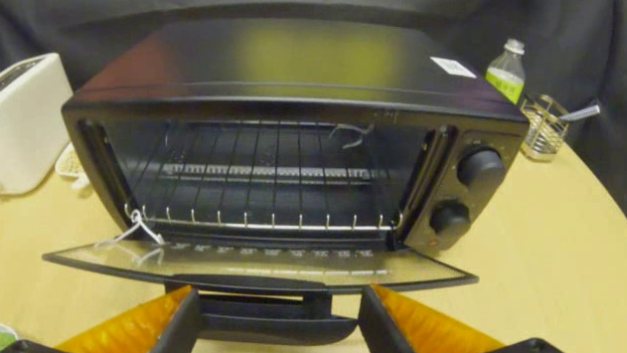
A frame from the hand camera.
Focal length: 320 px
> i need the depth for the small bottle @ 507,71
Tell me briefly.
Roughly 0.431 m from the viewpoint.
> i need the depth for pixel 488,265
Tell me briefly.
Roughly 0.311 m from the viewpoint.
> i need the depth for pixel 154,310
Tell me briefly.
Roughly 0.112 m from the viewpoint.
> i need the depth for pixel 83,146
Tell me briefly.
Roughly 0.179 m from the viewpoint.
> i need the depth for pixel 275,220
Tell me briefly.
Roughly 0.285 m from the viewpoint.
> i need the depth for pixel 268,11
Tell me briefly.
Roughly 0.576 m from the viewpoint.
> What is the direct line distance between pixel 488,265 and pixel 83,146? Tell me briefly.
Approximately 0.406 m.
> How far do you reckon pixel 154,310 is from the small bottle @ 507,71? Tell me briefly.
Roughly 0.569 m.
